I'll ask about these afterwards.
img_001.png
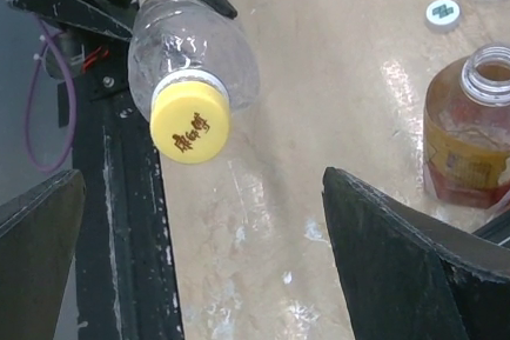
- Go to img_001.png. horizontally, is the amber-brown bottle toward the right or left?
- Right
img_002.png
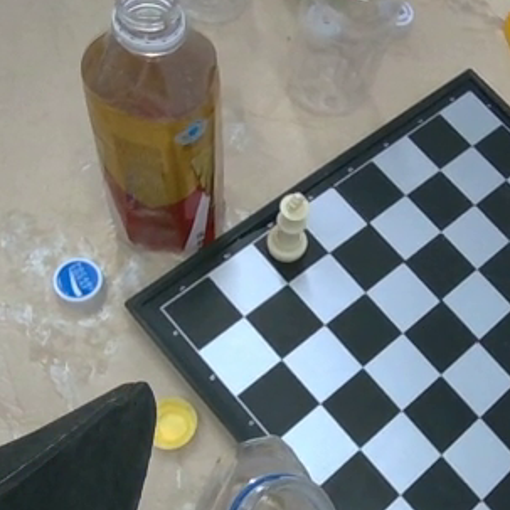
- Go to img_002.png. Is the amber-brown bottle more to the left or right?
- Left
